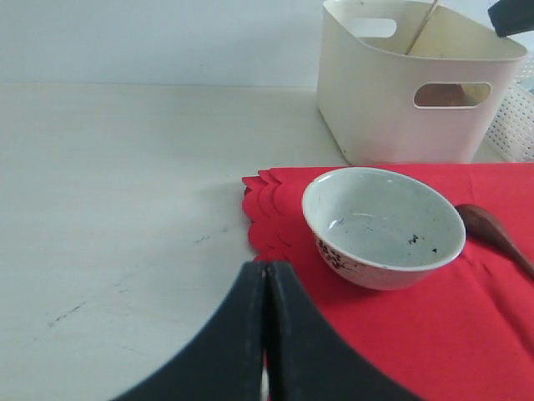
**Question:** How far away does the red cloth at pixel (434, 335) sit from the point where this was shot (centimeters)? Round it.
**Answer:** 30

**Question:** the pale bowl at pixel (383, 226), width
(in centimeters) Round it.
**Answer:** 11

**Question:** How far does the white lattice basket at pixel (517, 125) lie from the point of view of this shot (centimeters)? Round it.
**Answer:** 50

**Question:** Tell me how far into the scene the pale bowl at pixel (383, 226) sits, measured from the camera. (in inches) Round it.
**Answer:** 16

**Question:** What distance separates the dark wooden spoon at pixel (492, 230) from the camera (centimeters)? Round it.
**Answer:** 38

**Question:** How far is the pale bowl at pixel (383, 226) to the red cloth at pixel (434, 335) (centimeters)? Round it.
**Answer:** 12

